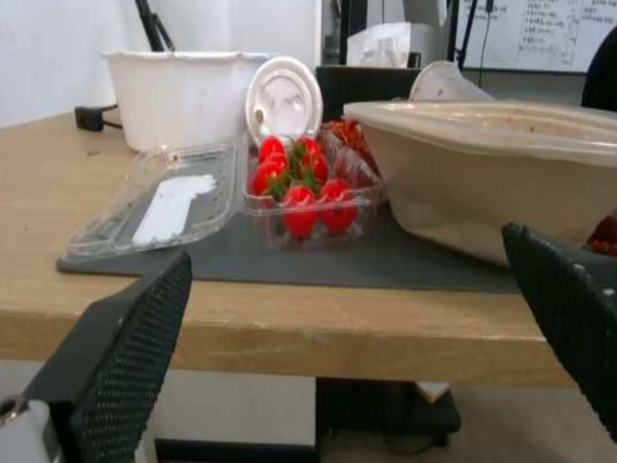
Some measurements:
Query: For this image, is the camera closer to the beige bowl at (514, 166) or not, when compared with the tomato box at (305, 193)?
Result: yes
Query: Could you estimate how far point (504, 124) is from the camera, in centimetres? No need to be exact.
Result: around 29 centimetres
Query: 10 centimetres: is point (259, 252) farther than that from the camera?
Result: yes
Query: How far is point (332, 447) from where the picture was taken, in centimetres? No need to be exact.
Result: around 110 centimetres
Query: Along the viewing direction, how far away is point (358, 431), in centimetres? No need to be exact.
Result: around 115 centimetres
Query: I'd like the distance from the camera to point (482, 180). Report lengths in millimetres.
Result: around 202 millimetres
